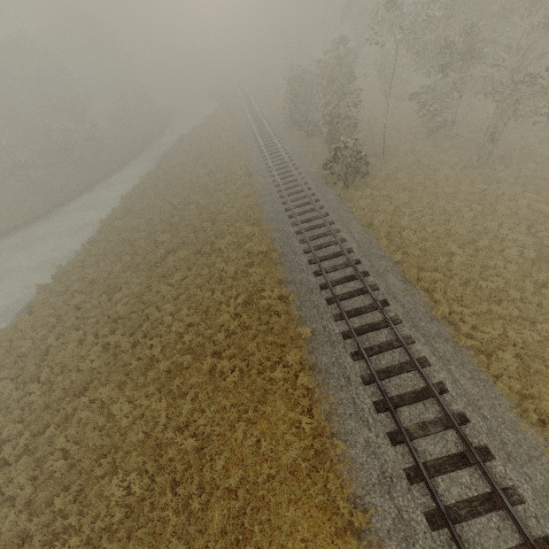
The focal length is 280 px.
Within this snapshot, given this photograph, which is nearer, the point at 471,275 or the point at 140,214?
the point at 471,275

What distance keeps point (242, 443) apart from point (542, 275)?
14.0m

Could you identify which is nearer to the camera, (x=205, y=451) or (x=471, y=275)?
(x=205, y=451)

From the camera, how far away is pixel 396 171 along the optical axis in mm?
21347

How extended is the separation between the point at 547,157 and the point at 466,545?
22.5 meters

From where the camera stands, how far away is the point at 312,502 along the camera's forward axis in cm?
874

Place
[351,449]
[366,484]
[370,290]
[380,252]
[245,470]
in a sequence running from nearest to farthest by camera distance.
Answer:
[366,484] < [351,449] < [245,470] < [370,290] < [380,252]

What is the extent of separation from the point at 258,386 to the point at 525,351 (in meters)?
9.85

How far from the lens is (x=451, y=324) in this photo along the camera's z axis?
11680 mm

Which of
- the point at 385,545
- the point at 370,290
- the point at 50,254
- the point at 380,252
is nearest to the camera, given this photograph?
the point at 385,545

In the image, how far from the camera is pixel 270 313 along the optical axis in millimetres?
14038

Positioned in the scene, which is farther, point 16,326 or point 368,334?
point 16,326

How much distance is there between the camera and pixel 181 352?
13.4 meters

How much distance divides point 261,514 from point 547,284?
14080 mm

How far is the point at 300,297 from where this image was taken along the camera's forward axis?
46.0ft

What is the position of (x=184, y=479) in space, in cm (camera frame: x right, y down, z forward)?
(-306, 697, 967)

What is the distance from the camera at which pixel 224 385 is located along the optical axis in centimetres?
1196

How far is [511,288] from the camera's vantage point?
11956mm

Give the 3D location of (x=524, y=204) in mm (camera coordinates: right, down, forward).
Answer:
(13593, -3834, 15385)

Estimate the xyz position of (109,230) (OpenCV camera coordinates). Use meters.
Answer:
(-14.36, -3.82, 24.63)

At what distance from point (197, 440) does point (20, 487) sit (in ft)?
22.8
